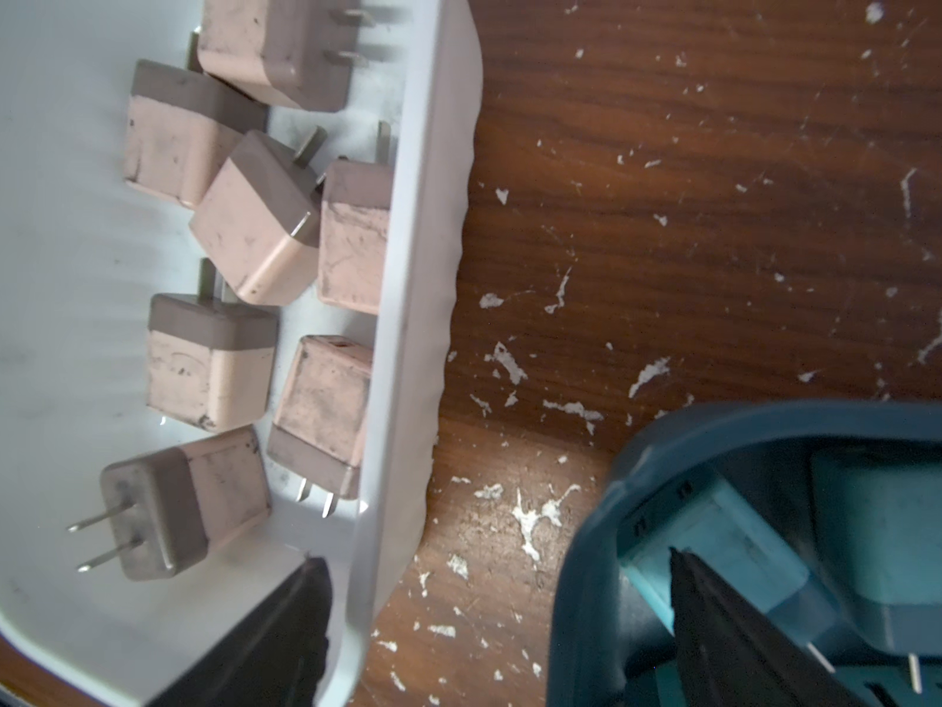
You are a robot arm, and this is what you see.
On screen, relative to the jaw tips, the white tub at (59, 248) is higher.
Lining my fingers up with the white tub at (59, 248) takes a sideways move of 17 centimetres to the left.
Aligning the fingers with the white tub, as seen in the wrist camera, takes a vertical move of 5 centimetres up.
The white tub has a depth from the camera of 15 centimetres.
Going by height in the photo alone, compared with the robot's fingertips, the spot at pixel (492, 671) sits lower.
